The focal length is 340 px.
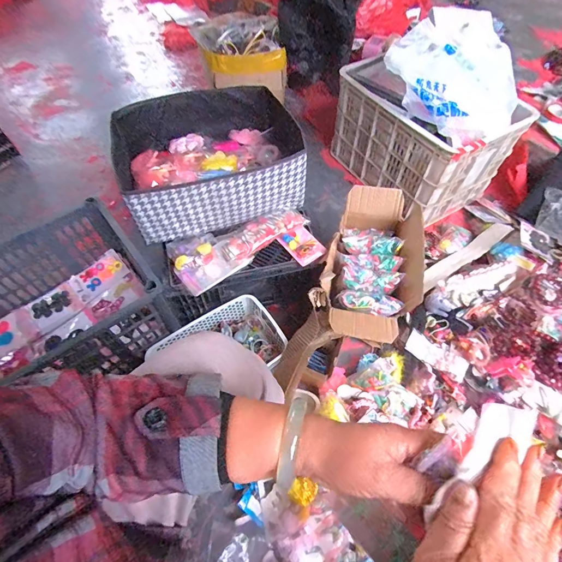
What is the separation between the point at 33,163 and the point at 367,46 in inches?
55.99

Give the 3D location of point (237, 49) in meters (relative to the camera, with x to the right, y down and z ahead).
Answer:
(-0.159, -0.840, 1.217)

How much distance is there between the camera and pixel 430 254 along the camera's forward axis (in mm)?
1027

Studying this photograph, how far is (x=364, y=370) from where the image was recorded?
799 mm

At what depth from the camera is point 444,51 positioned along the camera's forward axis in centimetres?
88.3

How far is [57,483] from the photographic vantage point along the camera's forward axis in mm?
243

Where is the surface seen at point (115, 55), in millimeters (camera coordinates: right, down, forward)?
(-909, -1239, 1842)

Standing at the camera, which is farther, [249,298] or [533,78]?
[533,78]

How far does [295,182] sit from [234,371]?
539 mm

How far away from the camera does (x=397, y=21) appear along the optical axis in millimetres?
1365

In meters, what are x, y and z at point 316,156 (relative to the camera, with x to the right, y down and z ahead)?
(0.139, -0.494, 1.330)

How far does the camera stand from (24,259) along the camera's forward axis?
0.841 metres

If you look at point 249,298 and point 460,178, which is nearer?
point 249,298

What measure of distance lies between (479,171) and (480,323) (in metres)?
0.473

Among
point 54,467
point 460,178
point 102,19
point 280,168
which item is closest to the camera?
point 54,467

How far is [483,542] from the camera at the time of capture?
0.210m

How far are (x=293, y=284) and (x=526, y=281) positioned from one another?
0.589 metres

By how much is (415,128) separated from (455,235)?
34.6cm

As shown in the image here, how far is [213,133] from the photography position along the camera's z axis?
0.942 m

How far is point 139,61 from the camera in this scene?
1.694m

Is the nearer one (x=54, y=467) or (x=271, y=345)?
(x=54, y=467)

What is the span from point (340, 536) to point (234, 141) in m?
0.922

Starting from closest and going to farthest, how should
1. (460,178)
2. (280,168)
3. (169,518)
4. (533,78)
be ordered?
(169,518)
(280,168)
(460,178)
(533,78)
